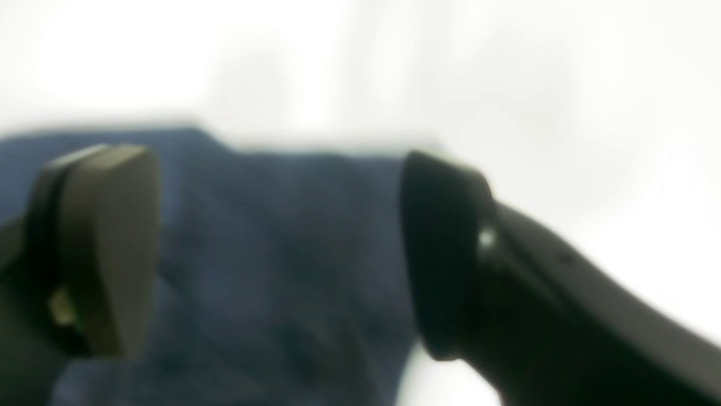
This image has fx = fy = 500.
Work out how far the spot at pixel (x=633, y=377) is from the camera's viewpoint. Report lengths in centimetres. That's 6 centimetres.
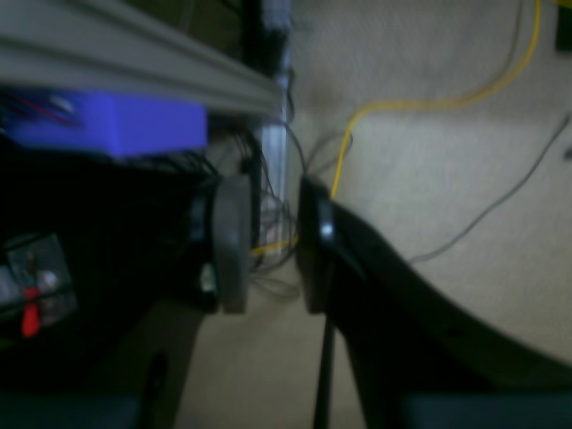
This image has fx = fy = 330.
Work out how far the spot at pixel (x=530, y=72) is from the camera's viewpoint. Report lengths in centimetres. That's 70 centimetres.
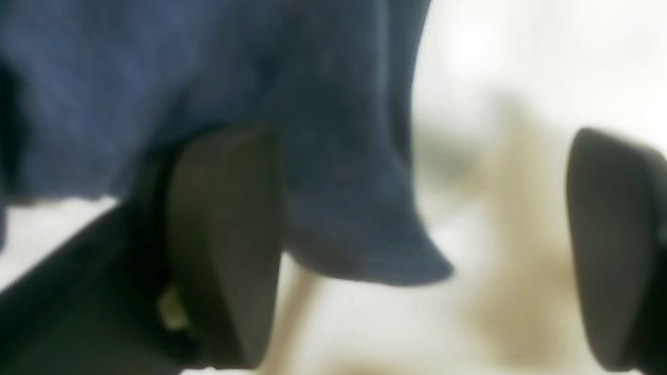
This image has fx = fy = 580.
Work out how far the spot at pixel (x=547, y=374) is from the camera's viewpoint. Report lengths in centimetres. That's 15 centimetres.
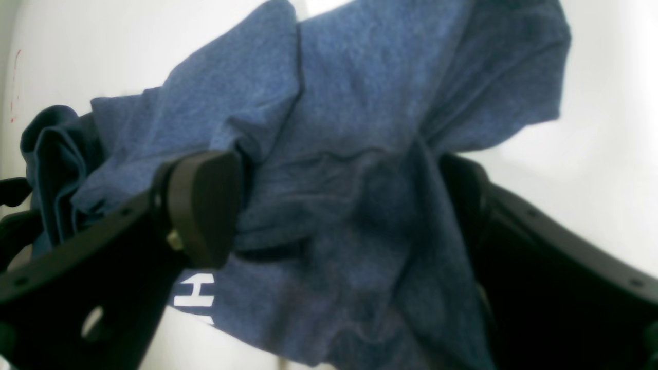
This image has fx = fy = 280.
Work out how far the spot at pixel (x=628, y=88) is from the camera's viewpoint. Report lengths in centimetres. That's 9 centimetres.
